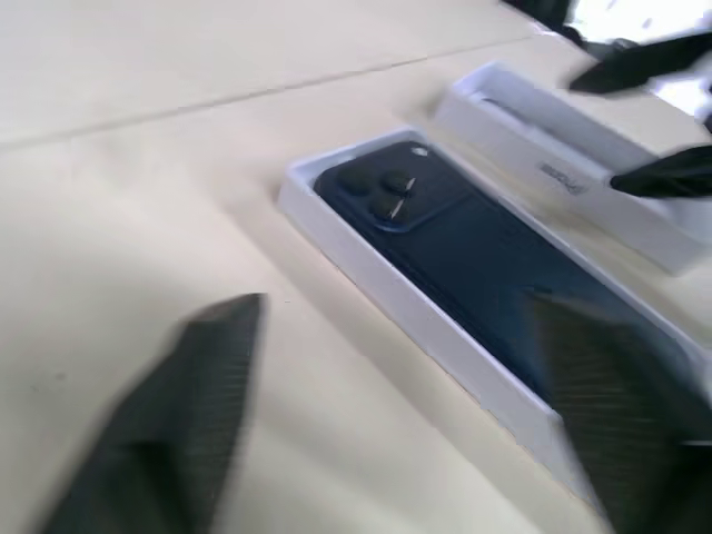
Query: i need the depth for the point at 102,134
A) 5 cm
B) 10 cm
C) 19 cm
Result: C
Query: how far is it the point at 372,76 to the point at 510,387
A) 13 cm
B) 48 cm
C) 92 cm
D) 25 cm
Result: D
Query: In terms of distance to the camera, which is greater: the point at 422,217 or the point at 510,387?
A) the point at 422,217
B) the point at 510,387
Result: A
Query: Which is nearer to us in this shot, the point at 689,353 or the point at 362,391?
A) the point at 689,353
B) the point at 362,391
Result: B
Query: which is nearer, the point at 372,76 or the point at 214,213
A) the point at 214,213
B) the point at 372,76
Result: A
